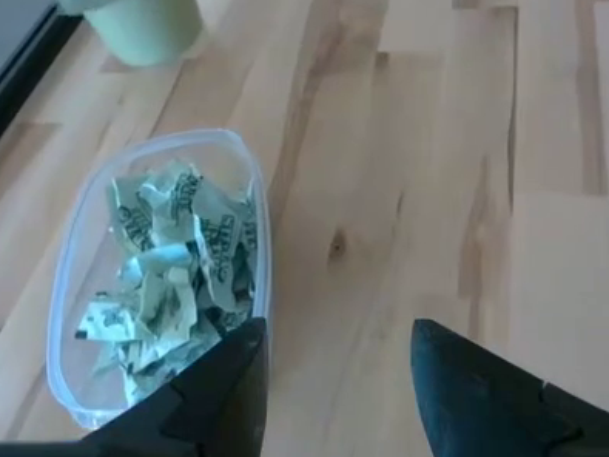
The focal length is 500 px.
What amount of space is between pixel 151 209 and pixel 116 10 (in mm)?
189

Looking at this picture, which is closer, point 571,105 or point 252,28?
point 571,105

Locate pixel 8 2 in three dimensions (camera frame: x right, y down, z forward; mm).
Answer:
(-1438, -1094, 2433)

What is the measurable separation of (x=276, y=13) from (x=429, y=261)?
0.245 metres

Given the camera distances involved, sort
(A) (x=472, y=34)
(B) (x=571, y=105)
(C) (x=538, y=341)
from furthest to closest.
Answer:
(A) (x=472, y=34) > (B) (x=571, y=105) > (C) (x=538, y=341)

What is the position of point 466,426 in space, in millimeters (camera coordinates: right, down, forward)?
(26, 32, 78)

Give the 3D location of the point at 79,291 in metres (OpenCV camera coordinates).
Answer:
(-0.127, 0.035, 0.277)

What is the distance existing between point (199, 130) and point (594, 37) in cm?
24.9

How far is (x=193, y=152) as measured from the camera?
1.056 feet

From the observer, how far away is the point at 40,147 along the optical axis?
356 mm

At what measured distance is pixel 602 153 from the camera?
259mm

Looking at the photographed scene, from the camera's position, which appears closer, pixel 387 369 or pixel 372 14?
pixel 387 369

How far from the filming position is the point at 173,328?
0.196 meters

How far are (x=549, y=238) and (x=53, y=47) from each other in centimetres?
40.1

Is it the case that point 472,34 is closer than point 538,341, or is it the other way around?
point 538,341

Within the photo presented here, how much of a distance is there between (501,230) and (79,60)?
35.0cm

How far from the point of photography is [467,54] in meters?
0.321

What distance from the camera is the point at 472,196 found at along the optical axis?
0.260 metres

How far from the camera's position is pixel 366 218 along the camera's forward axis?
266 mm

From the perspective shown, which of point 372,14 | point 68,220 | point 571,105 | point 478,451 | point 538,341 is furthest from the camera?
point 372,14

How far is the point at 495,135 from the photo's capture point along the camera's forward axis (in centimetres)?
28.0

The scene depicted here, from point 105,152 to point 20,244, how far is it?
81 millimetres

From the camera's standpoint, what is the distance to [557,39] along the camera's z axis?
0.312 metres
